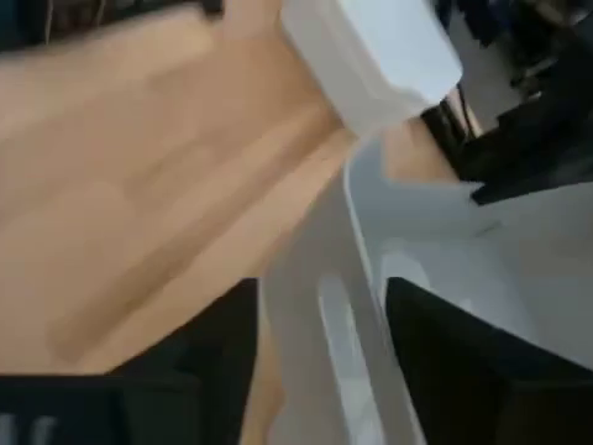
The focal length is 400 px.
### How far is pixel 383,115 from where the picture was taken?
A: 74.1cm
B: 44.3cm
B: 44.3cm

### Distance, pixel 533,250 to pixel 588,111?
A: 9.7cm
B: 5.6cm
A: 9.7cm

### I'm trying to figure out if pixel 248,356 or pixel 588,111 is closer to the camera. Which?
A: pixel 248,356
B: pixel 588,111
A: pixel 248,356

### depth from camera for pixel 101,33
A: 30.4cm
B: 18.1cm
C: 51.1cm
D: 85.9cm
A: 30.4cm

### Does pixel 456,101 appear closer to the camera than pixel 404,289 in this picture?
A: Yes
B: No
B: No

